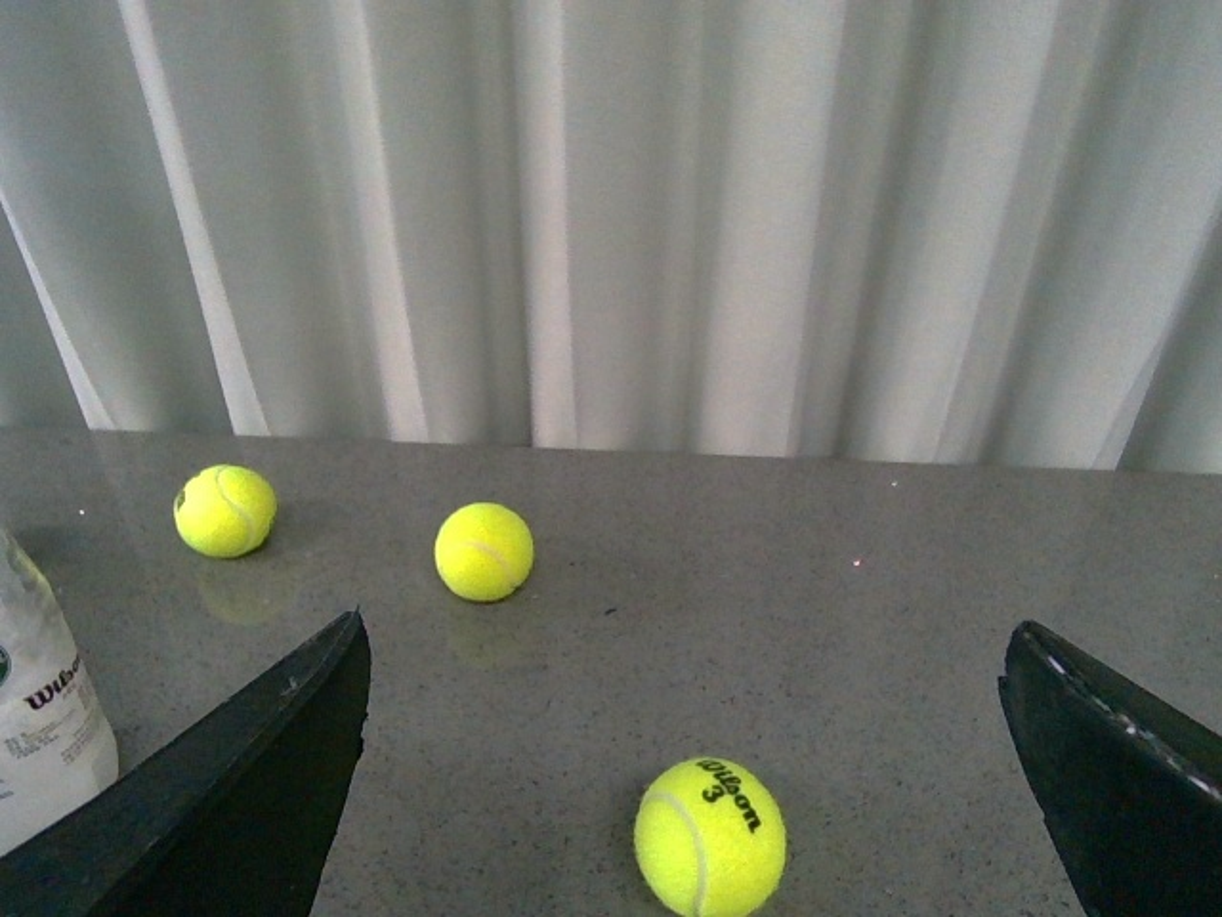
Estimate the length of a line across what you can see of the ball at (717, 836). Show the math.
Physical size ≈ 6.6 cm
Edge pixels: (634, 836), (785, 836)
Size in the image = 785 − 634 = 151 px
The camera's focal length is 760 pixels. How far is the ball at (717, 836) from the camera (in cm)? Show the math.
Distance from the camera = focal length × physical size / size in the image = 760 × 6.6 / 151 = 33.2 cm
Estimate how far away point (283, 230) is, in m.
0.65
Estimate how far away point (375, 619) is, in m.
0.52
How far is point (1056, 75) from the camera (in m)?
0.55
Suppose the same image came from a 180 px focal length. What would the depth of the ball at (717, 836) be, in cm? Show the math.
Distance from the camera = focal length × physical size / size in the image = 180 × 6.6 / 151 = 7.9 cm
